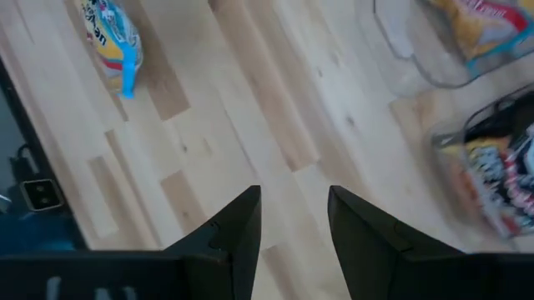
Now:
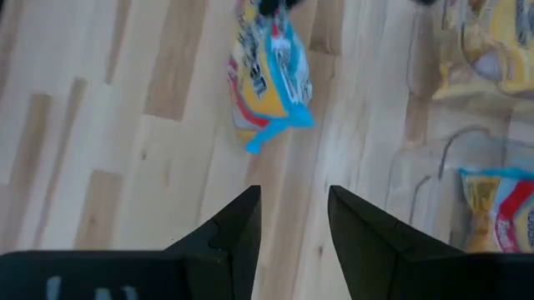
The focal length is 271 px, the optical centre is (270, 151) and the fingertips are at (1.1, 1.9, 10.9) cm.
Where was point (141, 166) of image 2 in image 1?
[188, 156]
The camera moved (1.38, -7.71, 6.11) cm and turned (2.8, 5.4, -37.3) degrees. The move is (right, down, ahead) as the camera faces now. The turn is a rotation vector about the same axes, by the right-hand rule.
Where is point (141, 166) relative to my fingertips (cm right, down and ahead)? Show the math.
Match in image 1: (188, 156)
Lens distortion: small
Without the rotation = (188, 156) rotated by (-2.8, -5.4, 37.3) degrees = (171, 108)
Disparity in y = 108 − 166 = -58 px
Pixels from centre = 108 − 151 = -43 px
Depth = (focal length × move down − pixels from centre × move ahead) / disparity = (271 × (-7.71) − (-43) × 6.11) / (-58) = (-2089.41 − (-262.73)) / (-58) = -1826.68 / (-58) = 31.5 cm
Right of the camera ≈ -15.2 cm
Down from the camera ≈ 1.7 cm
Offset = (right, down, depth) − fingertips = (-15.2, 1.7, 31.5) − (1.1, 1.9, 10.9) = (-16.3, -0.2, 20.6) cm
Is that point where the fingertips would close? no
